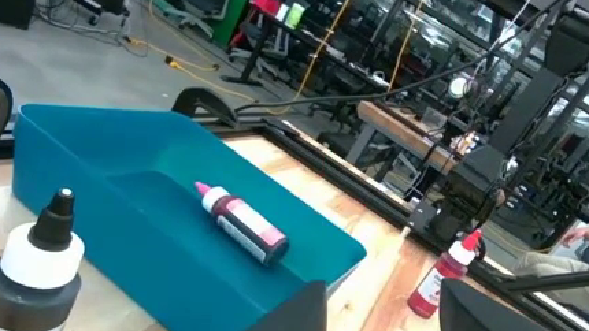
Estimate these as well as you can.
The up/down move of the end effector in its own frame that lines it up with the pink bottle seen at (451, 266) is 16.8 cm down.
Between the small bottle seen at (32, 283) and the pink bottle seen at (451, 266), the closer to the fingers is the small bottle.
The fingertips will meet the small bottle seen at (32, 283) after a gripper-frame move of 13.5 cm to the left, 2.6 cm down and 5.9 cm forward.
